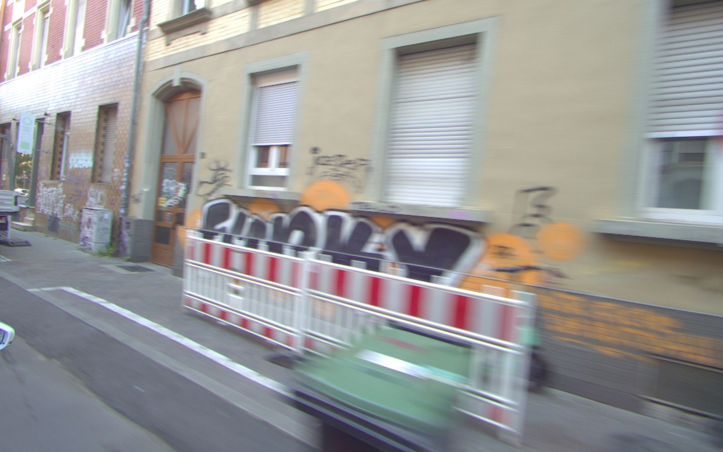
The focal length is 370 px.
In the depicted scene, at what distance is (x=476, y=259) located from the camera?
4.35 meters

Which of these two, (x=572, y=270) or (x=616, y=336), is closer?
(x=616, y=336)

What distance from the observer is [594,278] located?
12.2 ft

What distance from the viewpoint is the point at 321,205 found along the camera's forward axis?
5628mm

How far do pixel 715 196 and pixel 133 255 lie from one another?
9.87 m

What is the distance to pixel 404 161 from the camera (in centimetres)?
512

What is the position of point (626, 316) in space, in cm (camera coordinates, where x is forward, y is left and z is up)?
(341, -242, -71)

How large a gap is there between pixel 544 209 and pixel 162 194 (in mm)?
8320

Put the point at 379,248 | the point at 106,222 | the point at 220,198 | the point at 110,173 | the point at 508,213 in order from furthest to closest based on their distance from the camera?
the point at 110,173 > the point at 106,222 > the point at 220,198 > the point at 379,248 > the point at 508,213

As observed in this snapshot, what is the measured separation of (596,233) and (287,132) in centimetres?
476

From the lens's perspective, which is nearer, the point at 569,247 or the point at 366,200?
the point at 569,247

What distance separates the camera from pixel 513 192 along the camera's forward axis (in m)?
4.16

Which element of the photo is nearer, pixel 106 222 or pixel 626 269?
pixel 626 269

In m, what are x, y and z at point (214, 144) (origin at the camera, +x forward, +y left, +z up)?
(7.15, 2.86, 1.70)

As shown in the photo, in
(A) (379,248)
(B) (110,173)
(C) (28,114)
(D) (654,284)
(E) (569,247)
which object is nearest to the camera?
(D) (654,284)

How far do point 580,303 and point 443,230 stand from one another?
1.63 m

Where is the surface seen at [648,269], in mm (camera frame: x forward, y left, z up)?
(3486, -2674, -303)

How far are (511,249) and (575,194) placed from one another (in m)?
0.82

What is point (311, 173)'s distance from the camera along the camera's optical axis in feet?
18.7

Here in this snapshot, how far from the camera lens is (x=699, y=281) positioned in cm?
327

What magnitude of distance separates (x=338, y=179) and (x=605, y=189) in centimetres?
332

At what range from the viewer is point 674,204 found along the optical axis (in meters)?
3.82

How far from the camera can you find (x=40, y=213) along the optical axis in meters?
11.9
